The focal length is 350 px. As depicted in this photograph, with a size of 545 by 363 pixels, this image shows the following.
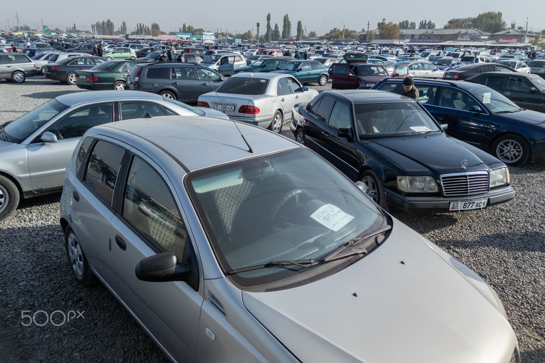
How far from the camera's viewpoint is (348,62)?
59.4 ft

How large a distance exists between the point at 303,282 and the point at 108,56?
27708 mm

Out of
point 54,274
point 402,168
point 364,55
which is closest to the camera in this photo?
point 54,274

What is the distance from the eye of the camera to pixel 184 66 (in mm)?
12422

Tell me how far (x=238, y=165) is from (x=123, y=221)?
0.91 m

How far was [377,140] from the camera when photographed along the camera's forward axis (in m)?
5.13

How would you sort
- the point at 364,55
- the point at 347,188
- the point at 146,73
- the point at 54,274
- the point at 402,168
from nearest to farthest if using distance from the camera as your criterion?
the point at 347,188 < the point at 54,274 < the point at 402,168 < the point at 146,73 < the point at 364,55

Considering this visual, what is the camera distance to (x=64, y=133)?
4.90 m

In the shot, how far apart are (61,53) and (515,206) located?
2341 centimetres

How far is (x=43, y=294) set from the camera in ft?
10.6

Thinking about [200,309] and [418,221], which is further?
[418,221]

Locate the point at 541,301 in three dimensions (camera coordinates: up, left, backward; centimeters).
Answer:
(-115, -256, -330)

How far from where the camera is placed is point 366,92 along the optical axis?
6.23m

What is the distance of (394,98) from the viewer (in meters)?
5.92

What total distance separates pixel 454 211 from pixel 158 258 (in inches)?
150

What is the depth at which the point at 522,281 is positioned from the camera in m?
3.59

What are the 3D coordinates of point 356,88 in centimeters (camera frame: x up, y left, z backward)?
(430, -388, -1606)

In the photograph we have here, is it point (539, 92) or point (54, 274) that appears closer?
point (54, 274)

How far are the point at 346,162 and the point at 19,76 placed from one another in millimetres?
20313

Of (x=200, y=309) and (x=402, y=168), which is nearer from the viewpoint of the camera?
(x=200, y=309)

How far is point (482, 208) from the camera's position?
4.55m

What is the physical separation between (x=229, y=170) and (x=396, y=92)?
7714mm

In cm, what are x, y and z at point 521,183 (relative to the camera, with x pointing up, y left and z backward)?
(-3, -460, -642)
